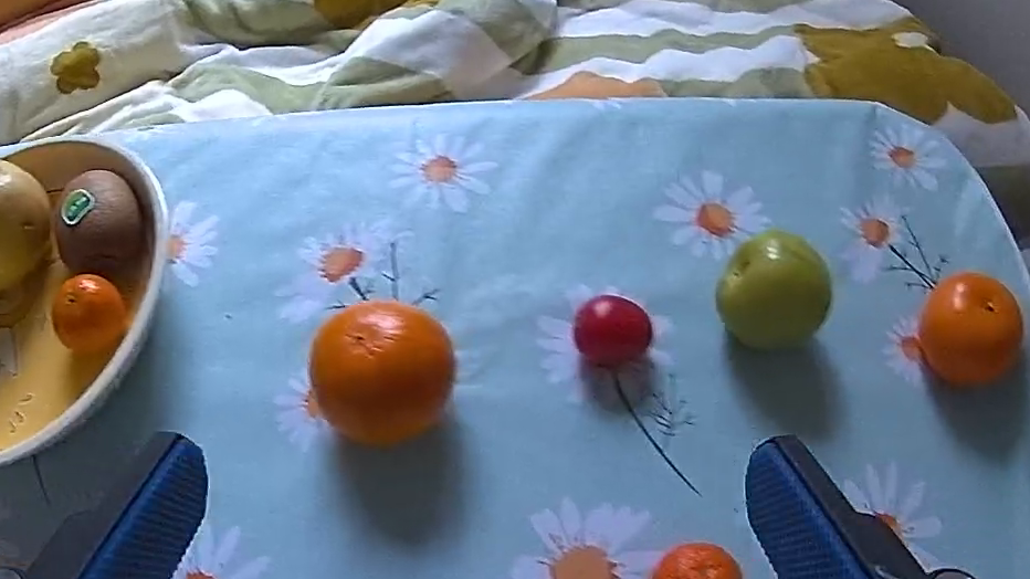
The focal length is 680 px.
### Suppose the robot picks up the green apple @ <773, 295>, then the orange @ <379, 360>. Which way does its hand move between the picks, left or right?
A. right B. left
B

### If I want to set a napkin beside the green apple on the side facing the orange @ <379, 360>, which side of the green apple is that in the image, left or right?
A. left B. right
A

